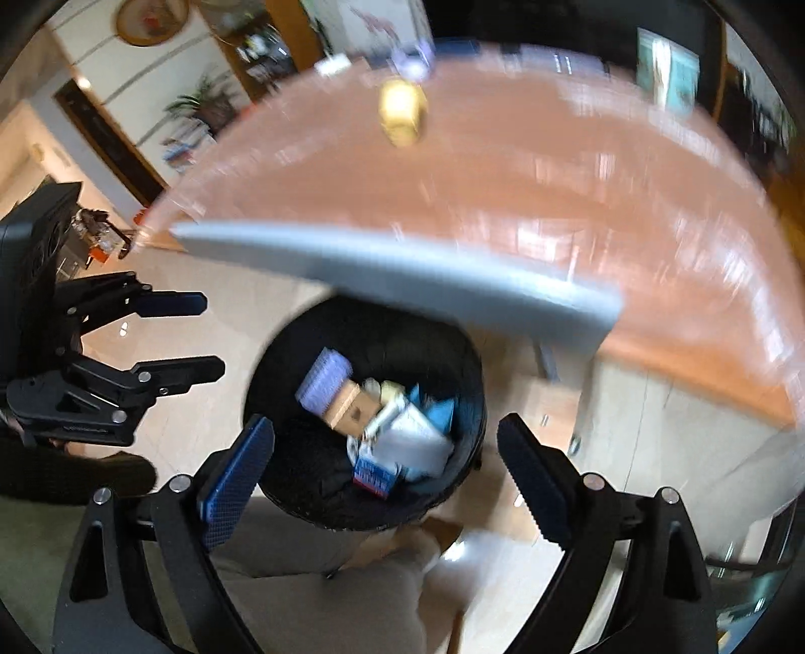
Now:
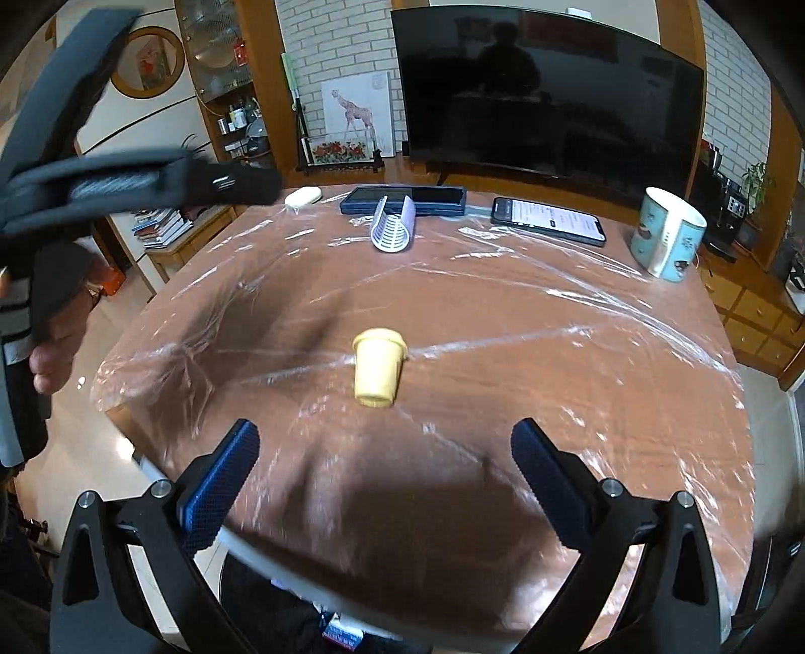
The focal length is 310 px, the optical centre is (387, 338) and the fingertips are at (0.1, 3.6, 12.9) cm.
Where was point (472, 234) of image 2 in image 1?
[485, 67]
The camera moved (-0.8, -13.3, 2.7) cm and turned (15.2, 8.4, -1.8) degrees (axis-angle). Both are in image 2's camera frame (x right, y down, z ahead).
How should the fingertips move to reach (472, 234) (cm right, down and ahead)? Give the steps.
Same point in image 1: (485, 67)
Lens distortion: too large to triangulate
Estimated depth ≈ 31.4 cm
Right of the camera ≈ 9.2 cm
Down from the camera ≈ -11.3 cm
From the fingertips = (right, down, depth) − fingertips = (9.2, -11.3, 31.4) − (0.1, 3.6, 12.9) = (9.1, -14.9, 18.5) cm
Would closing now pinch that exact spot? no
